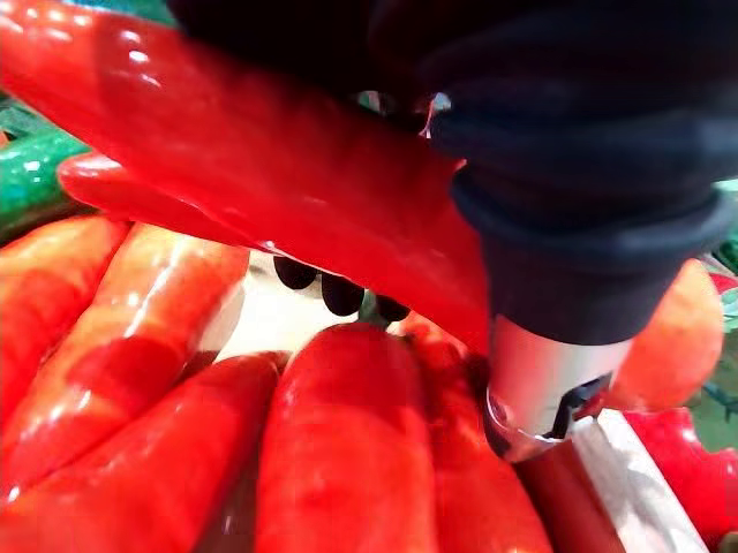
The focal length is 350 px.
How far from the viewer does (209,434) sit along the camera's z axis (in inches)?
2.96

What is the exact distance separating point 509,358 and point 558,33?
5.1 centimetres

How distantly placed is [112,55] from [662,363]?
0.354 feet

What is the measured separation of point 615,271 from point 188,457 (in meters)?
0.082

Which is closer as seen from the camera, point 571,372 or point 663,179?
point 663,179

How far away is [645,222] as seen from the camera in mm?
47

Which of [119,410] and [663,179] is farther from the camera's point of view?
[119,410]

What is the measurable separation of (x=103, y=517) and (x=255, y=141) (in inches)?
2.54

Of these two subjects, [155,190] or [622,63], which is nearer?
[622,63]

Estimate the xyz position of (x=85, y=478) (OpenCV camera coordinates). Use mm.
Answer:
(-50, 33, 59)

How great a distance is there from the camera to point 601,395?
66 millimetres

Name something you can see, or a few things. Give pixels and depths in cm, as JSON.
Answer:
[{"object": "long red-orange carrot", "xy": [231, 150], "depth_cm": 5.7}]

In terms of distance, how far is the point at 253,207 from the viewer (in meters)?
0.061

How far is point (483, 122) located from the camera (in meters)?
0.048

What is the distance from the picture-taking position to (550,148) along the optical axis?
0.044m

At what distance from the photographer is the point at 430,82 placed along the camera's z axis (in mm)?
53

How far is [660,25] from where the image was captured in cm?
3.4

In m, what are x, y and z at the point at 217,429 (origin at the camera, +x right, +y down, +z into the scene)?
(-0.036, 0.031, 0.077)
